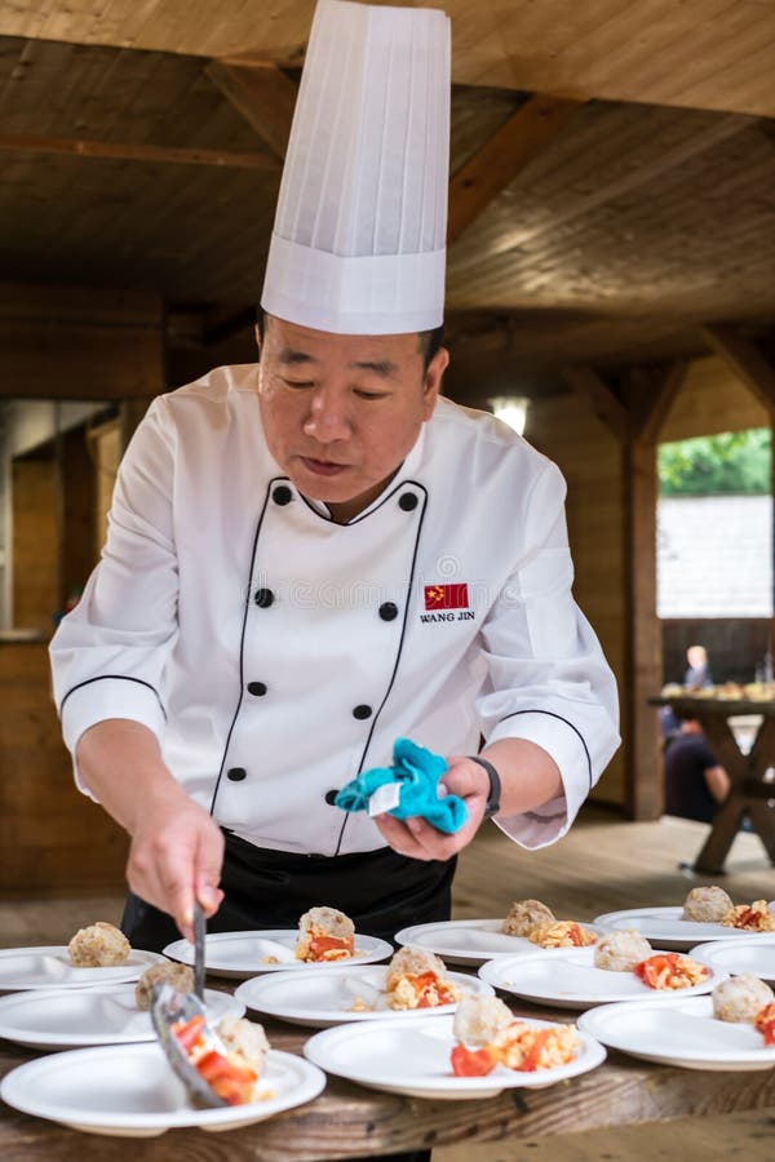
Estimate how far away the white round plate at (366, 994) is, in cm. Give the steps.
Edges: (243, 1004), (491, 989)
Real span parallel to the image plane: about 25.6 cm
Span in pixels = sqrt((491 - 243)^2 + (1004 - 989)^2) = 248 px
Focal length: about 1460 px
Depth = focal length * real span / span in pixels = 1460 * 25.6 / 248 = 150.7 cm
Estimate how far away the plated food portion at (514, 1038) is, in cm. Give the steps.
Edges: (451, 1050), (579, 1042)
Real span parallel to the image plane: about 11.1 cm
Span in pixels = sqrt((579 - 451)^2 + (1050 - 1042)^2) = 128 px
Depth = focal length * real span / span in pixels = 1460 * 11.1 / 128 = 126.6 cm
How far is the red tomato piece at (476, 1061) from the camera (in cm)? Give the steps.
Edges: (450, 1061), (497, 1061)
Real span parallel to the image plane: about 4.0 cm
Span in pixels = 497 - 450 = 47 px
Depth = focal length * real span / span in pixels = 1460 * 4.0 / 47 = 124.3 cm
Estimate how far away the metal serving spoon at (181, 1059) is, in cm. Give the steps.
Edges: (163, 983), (210, 1108)
Real span parallel to the image plane: about 10.9 cm
Span in pixels = sqrt((210 - 163)^2 + (1108 - 983)^2) = 134 px
Depth = focal length * real span / span in pixels = 1460 * 10.9 / 134 = 118.8 cm
